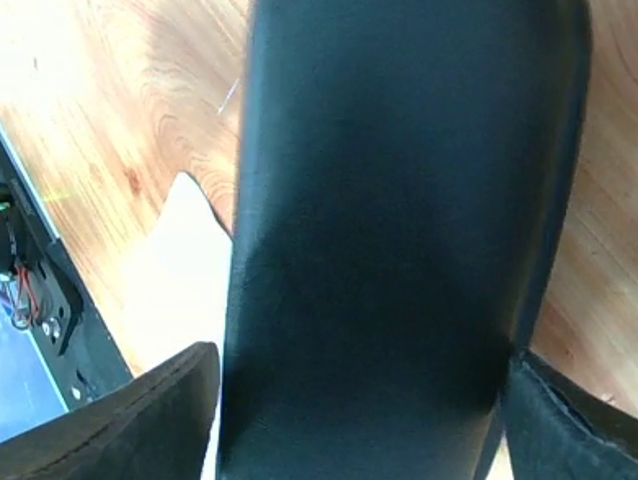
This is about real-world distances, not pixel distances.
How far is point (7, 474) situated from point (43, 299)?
43.5 centimetres

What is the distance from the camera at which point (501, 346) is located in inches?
5.23

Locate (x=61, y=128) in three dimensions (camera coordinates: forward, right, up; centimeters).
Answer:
(41.9, -16.0, 6.9)

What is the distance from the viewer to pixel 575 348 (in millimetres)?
176

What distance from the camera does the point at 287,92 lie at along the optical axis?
0.117m

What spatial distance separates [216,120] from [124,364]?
0.656 feet

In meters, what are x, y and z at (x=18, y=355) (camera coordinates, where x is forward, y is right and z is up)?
(0.571, -0.259, -0.100)

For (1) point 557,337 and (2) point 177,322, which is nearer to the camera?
(1) point 557,337

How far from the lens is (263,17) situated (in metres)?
0.118

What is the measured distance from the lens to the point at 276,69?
0.384ft

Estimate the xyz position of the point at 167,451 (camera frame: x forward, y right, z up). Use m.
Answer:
(0.112, -0.026, -0.037)

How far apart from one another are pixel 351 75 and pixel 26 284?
0.440 m

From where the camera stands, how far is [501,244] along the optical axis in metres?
0.123

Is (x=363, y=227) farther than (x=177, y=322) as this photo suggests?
No

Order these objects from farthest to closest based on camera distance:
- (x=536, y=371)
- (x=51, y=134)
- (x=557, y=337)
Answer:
(x=51, y=134) → (x=557, y=337) → (x=536, y=371)

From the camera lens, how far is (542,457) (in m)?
0.102

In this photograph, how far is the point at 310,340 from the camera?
128 mm

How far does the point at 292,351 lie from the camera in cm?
12.9

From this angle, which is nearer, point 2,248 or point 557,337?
point 557,337

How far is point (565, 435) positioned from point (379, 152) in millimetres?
59

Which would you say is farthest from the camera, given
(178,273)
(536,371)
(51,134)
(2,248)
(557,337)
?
(2,248)

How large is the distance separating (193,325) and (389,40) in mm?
255
